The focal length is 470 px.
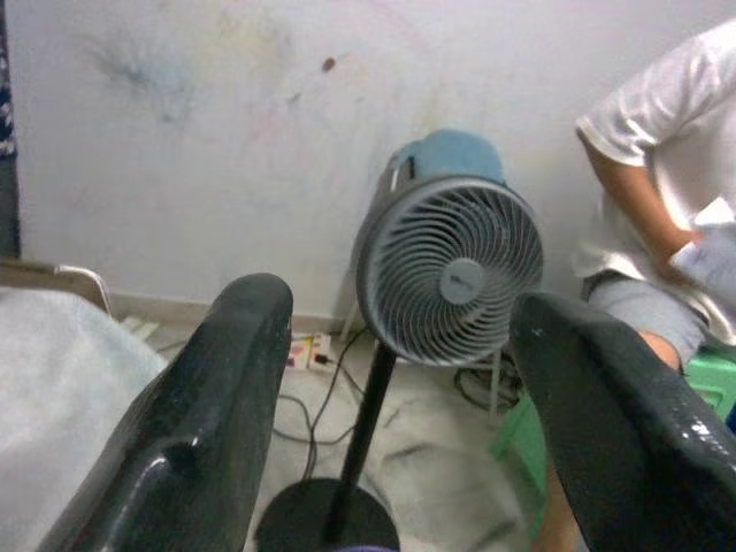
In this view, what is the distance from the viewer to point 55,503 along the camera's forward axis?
0.199 m

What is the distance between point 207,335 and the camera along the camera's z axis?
0.238 ft

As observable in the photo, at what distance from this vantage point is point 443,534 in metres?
1.035

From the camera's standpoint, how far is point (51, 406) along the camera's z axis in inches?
8.21

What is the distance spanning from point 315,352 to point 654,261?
37.97 inches

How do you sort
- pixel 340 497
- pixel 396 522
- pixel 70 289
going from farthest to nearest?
1. pixel 396 522
2. pixel 340 497
3. pixel 70 289

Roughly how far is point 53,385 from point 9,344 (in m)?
0.029

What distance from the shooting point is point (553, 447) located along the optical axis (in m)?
0.084

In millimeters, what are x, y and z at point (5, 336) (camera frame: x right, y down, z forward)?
(-176, 27, 221)

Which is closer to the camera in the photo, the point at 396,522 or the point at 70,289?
the point at 70,289

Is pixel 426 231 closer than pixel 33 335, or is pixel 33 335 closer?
pixel 33 335

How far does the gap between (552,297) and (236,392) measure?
0.211ft

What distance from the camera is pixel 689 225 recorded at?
2.924 feet

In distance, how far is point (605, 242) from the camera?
98.8 centimetres

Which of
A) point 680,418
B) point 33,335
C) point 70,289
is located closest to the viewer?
point 680,418

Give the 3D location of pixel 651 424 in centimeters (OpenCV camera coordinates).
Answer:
(3.6, 1.9, 6.1)

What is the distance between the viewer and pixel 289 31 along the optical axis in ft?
3.958

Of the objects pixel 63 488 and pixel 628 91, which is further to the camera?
pixel 628 91

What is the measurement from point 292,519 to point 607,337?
100.4 cm

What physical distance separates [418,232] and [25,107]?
43.55 inches

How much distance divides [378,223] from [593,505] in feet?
1.641

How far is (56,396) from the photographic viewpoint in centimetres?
21.4

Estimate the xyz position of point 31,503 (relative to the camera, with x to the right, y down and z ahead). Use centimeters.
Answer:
(-13.9, 9.0, 18.8)
